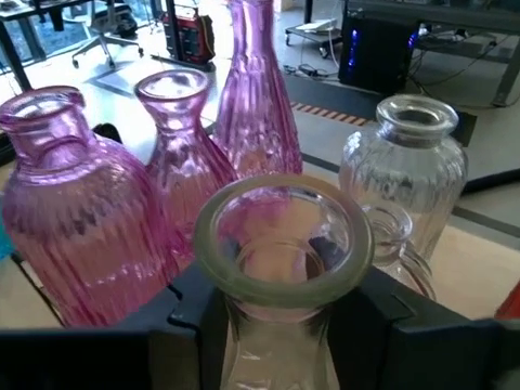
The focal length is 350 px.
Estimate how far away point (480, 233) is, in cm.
153.1
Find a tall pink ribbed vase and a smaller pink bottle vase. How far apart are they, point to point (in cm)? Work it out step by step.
Tall pink ribbed vase: at (83, 215), depth ≈ 13.1 cm
Smaller pink bottle vase: at (189, 168), depth ≈ 17.9 cm
Difference across the image ≈ 3.9 cm
Depth difference = 17.9 - 13.1 = 4.8 cm
Distance = √(difference across the image² + depth difference²) = √(3.9² + 4.8²) = 6.2 cm
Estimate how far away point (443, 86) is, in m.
2.64
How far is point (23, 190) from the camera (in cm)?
13.0
